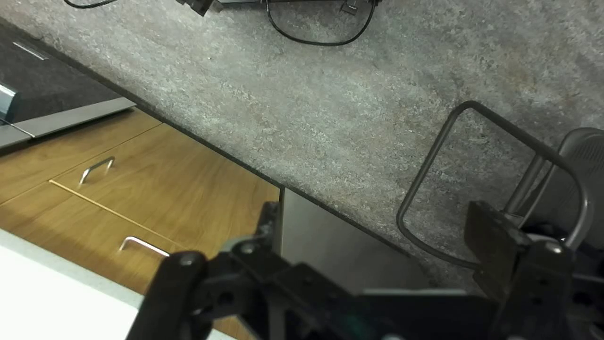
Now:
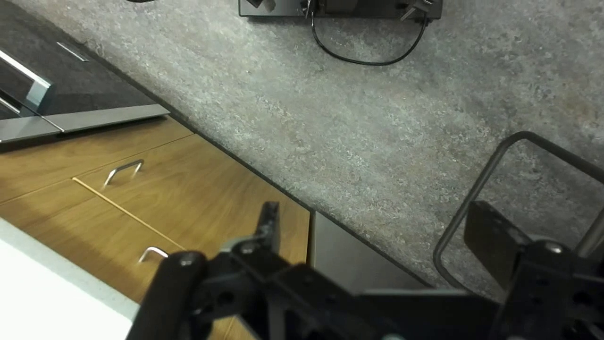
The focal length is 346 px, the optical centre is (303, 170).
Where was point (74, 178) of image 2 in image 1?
[51, 180]
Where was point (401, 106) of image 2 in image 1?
[358, 84]
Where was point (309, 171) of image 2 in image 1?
[277, 150]
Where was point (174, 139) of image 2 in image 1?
[142, 131]
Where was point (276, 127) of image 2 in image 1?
[242, 110]
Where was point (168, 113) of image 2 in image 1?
[134, 105]
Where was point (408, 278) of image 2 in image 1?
[376, 242]
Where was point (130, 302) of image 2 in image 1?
[115, 285]
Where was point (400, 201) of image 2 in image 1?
[364, 172]
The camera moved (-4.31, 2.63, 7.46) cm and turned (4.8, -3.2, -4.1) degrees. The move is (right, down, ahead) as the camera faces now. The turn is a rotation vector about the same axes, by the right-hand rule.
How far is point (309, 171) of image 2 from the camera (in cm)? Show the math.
Match in image 1: (277, 150)
Lens distortion: small
Without the rotation = (277, 150) rotated by (-4.8, 3.2, 4.1) degrees = (297, 178)
Disparity in x = 297 - 309 = -12 px
Pixels from centre = 297 - 303 = -6 px
Depth = (focal length * move right - pixels from centre * move ahead) / disparity = (346 * (-4.31) - (-6) * 7.46) / (-12) = (-1491.26 - (-44.76)) / (-12) = -1446.5 / (-12) = 120.5 cm
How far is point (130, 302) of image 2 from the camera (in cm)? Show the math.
Match in image 1: (115, 285)
Lens distortion: small
Without the rotation = (115, 285) rotated by (-4.8, 3.2, 4.1) degrees = (125, 301)
Disparity in x = 125 - 130 = -5 px, too small to triangulate
Estimated depth: about 40.4 cm
